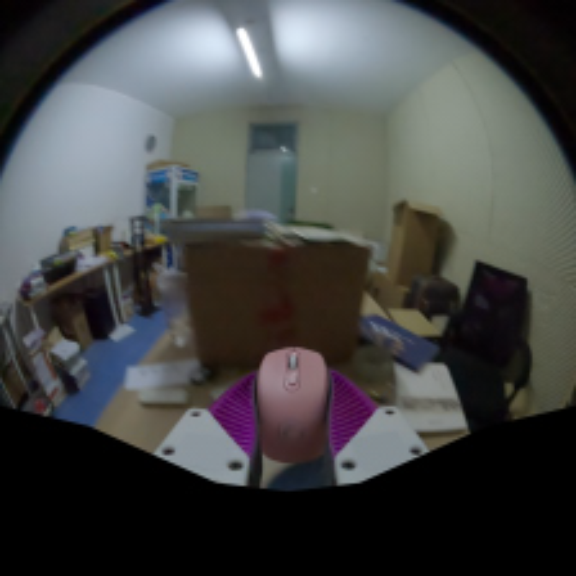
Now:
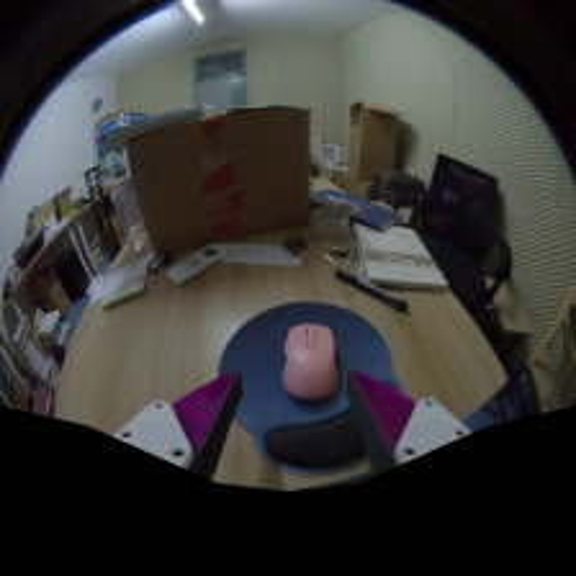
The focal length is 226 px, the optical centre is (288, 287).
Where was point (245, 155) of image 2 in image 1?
[304, 293]
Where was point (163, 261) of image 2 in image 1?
[207, 375]
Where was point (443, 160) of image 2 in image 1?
[479, 267]
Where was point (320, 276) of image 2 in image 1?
hidden
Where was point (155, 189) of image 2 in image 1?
[209, 306]
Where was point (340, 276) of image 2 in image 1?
hidden
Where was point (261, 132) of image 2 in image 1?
[322, 271]
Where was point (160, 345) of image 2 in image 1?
hidden
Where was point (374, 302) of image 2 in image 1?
hidden
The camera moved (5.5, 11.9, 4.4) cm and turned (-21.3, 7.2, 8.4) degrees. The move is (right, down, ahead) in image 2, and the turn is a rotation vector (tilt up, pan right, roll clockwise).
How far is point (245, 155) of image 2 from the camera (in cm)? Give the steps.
Same point in image 1: (304, 293)
Lens distortion: too large to triangulate
Estimated depth ≈ 42.3 cm
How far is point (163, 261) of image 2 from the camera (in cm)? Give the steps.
Same point in image 1: (207, 375)
Lens distortion: too large to triangulate
Estimated depth ≈ 47.2 cm
